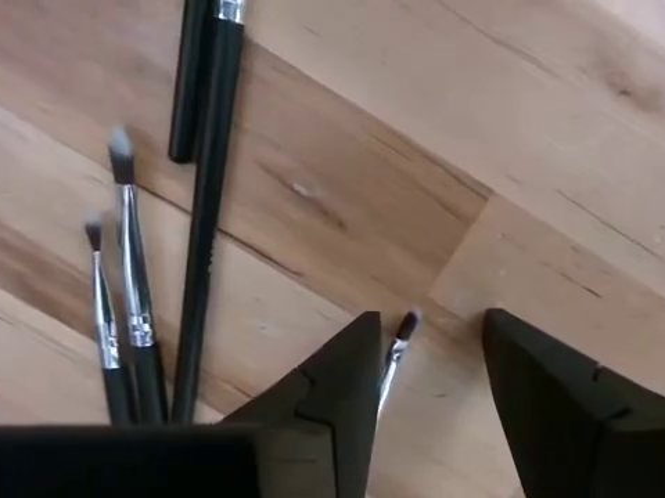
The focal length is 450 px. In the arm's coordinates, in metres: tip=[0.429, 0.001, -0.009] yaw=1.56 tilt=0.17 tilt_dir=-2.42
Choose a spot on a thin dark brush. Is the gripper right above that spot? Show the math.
Thin dark brush: at (119, 140)
Spot straight below the gripper: (439, 325)
Error right in the image ≈ -0.072 m
Error up in the image ≈ 0.044 m
Image right, in the arm's axes = (cos(yaw), sin(yaw)) = (cos(1.56), sin(1.56)) = (0.011, 1.000)
Image up, in the arm's axes = (-sin(yaw), cos(yaw)) = (-1.000, 0.011)
Move = error right * image right + error up * image up = -0.072 * (0.011, 1.000) + 0.044 * (-1.000, 0.011) = (-0.045, -0.072) m
New position = tip + move = (0.429, 0.001) + (-0.045, -0.072) = (0.384, -0.071) m
Distance to move = sqrt((-0.045)^2 + (-0.072)^2) = 0.085 m
Lined up (within 0.02 m)? 0.085 >= 0.02, so no
